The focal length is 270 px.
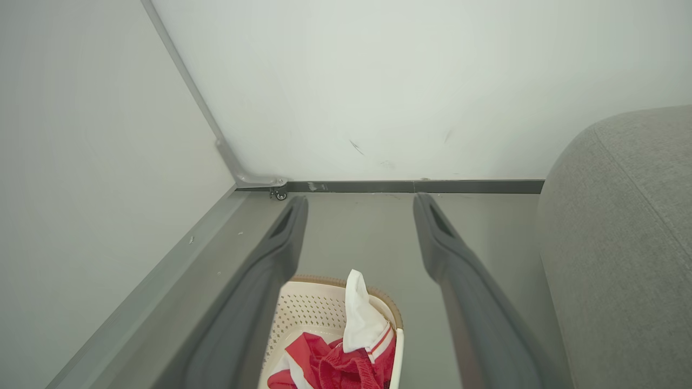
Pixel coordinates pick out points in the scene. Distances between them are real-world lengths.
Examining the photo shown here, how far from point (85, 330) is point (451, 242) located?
0.849m

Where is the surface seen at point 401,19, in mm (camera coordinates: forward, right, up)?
(582, 125, 383)

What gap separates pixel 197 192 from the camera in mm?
872

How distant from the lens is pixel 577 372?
300 millimetres

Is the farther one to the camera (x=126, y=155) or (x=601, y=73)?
(x=126, y=155)

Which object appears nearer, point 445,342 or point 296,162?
point 445,342

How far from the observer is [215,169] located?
94.2 cm

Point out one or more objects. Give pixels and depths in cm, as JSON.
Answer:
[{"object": "seat", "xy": [621, 243], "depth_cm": 25.8}]

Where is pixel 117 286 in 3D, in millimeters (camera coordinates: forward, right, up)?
(648, -565, -231)

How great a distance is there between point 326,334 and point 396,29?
0.688 metres

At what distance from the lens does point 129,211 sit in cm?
68.0

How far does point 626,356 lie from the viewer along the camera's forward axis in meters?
0.220

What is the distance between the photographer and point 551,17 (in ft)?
1.631

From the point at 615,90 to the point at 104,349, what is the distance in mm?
1310

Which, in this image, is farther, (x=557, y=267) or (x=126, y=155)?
(x=126, y=155)

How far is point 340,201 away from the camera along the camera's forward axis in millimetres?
918

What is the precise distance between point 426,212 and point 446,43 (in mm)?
622

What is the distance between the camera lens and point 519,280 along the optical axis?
565 mm
